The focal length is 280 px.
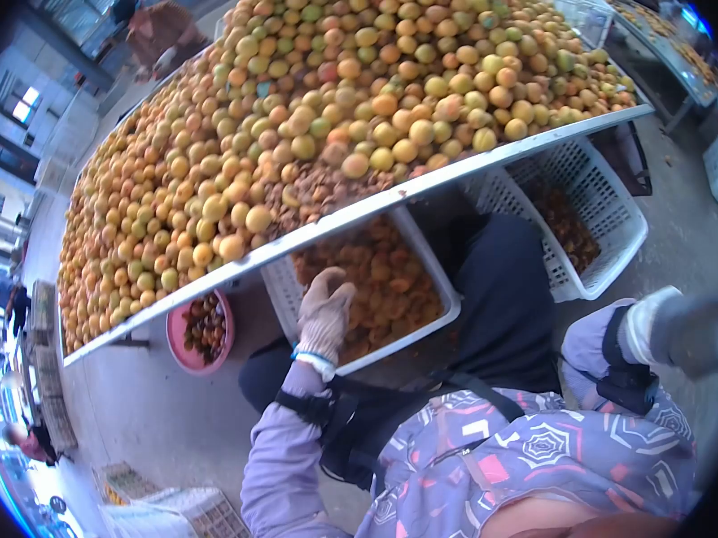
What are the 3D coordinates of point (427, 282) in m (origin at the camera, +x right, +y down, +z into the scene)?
(0.172, 0.034, 0.676)

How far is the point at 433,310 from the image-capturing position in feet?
2.227

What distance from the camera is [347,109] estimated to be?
16.84 inches

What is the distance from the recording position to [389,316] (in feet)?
2.078

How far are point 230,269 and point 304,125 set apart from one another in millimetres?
280

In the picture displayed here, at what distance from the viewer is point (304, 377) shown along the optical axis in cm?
30.7

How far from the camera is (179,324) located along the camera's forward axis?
0.932m

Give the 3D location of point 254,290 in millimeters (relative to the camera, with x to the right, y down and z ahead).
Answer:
(-334, 70, 840)

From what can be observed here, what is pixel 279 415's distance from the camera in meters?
0.280

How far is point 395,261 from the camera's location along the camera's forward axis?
686mm

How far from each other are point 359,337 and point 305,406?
38.2 centimetres

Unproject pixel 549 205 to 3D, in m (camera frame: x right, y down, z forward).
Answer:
(0.619, -0.198, 0.722)

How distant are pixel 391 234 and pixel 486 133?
42.7 cm

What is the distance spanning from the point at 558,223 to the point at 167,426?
188.6 cm

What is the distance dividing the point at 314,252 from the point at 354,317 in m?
0.250

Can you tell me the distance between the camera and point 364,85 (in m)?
0.446

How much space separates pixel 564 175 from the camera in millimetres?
674
